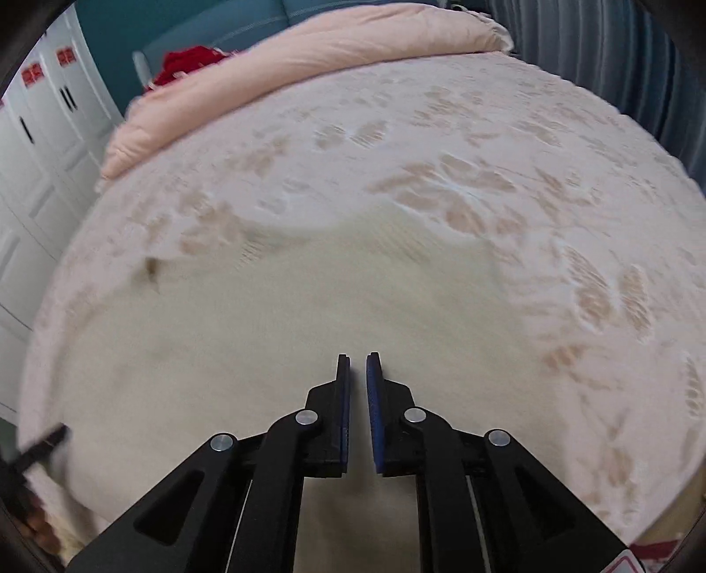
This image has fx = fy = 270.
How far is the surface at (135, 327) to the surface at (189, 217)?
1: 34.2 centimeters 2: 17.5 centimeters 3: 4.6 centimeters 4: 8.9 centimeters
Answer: 2
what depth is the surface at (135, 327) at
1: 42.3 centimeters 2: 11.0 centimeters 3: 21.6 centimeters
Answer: 3
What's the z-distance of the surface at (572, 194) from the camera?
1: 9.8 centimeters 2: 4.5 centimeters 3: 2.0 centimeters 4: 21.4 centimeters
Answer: 4
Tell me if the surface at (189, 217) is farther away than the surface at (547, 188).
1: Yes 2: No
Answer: 1
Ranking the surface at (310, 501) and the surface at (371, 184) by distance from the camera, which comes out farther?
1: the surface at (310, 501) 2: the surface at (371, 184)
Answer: 2
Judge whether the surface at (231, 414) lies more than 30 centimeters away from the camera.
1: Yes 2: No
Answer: 2
